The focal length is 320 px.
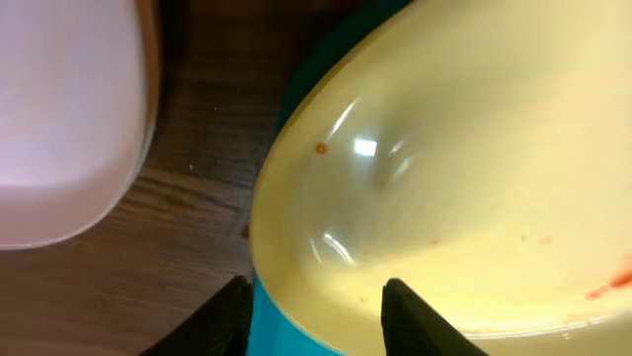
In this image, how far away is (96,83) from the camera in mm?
110

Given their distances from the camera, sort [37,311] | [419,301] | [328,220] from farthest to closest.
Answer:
[37,311]
[328,220]
[419,301]

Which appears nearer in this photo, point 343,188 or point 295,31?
point 295,31

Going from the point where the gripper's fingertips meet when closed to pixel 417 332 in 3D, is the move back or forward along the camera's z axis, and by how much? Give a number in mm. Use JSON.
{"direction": "back", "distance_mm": 30}

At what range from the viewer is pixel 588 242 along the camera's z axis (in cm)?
12.8

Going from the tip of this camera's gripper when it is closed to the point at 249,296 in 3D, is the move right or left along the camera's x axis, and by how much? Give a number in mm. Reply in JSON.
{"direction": "left", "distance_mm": 19}

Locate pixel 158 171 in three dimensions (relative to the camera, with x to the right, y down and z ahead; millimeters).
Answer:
(-66, -3, 133)

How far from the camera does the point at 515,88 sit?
10.0 cm

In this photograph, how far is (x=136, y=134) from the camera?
0.118 m

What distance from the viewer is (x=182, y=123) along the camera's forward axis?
0.120m

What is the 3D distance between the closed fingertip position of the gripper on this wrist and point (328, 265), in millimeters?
40

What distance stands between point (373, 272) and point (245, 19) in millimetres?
109

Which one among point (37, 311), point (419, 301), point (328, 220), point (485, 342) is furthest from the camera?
point (37, 311)

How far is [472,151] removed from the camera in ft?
0.369

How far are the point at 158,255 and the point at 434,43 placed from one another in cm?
15.4

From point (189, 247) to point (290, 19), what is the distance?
0.115m

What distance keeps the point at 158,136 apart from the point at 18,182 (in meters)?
0.070

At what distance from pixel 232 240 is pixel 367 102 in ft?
0.300

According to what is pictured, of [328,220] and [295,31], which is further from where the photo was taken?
[328,220]

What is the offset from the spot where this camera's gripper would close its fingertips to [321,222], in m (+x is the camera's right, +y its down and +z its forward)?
(0.002, -0.017, 0.031)

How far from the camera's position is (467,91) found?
10.1 centimetres

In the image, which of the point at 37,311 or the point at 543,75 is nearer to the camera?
the point at 543,75

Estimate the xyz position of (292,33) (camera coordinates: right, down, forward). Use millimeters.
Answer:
(-8, -45, 99)

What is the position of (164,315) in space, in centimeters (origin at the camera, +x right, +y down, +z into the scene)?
(-9.1, 8.2, 19.0)

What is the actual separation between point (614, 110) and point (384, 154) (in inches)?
2.90

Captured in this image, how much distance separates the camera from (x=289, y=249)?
4.94 inches

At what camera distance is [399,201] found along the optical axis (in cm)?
12.4
